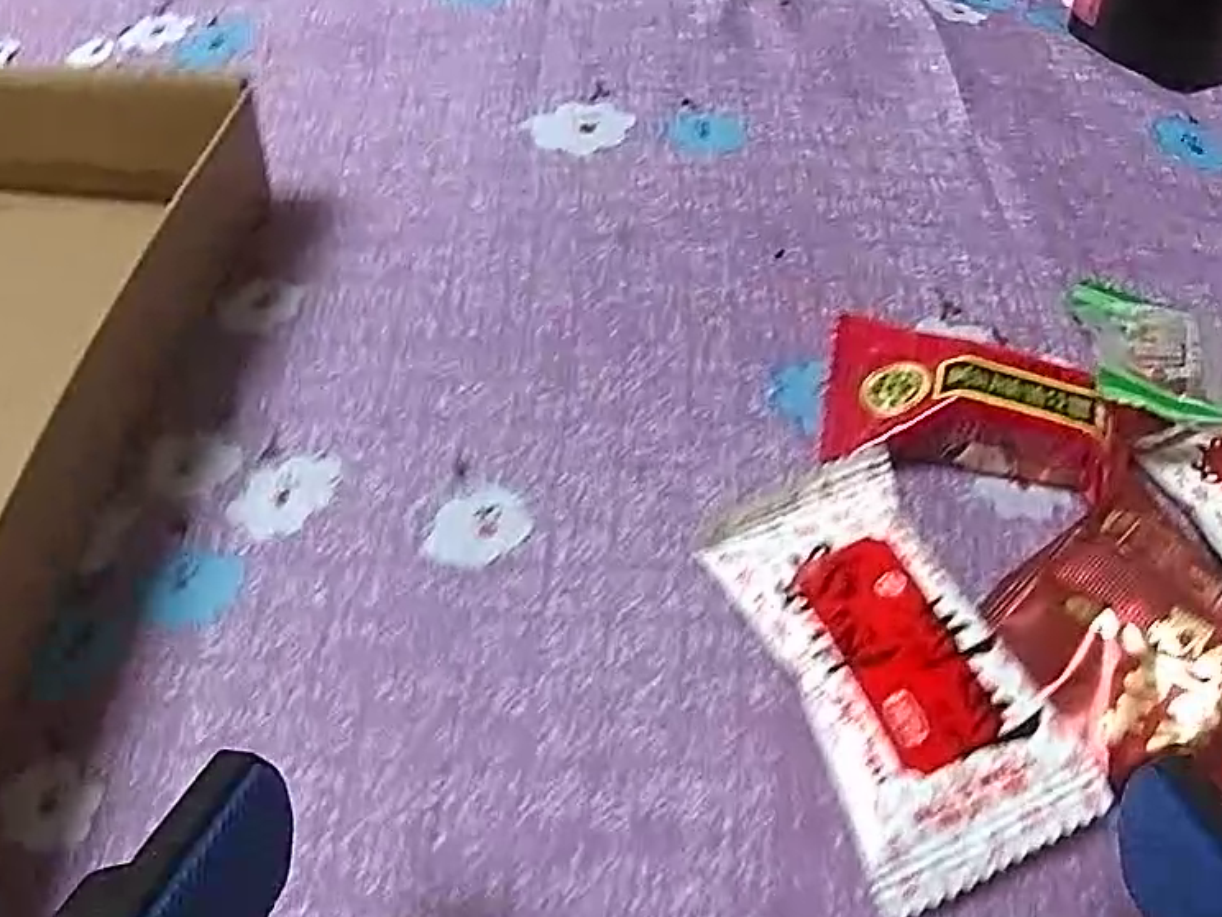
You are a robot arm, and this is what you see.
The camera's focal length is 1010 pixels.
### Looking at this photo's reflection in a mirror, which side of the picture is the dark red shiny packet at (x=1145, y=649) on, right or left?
Left

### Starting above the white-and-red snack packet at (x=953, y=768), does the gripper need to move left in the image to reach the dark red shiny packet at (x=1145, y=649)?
No

